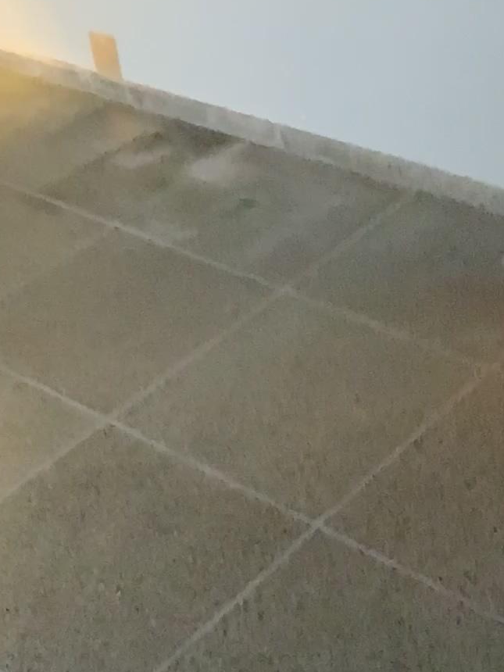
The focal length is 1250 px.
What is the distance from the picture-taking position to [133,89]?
4.59 metres

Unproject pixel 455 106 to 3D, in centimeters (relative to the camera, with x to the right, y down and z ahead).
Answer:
(58, -65, 361)

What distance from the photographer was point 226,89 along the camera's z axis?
14.0 ft

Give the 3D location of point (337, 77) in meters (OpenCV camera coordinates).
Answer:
(0.27, -0.78, 3.88)

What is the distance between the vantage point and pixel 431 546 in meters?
2.60

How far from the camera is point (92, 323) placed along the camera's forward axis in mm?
3495

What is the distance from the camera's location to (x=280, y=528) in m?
2.72

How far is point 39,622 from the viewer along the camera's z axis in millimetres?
2593

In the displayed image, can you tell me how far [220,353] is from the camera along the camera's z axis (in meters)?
3.30

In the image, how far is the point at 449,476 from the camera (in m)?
2.77

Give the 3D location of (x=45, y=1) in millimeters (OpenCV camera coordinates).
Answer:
(-740, -1199, 4704)

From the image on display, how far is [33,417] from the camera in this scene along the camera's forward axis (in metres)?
3.19
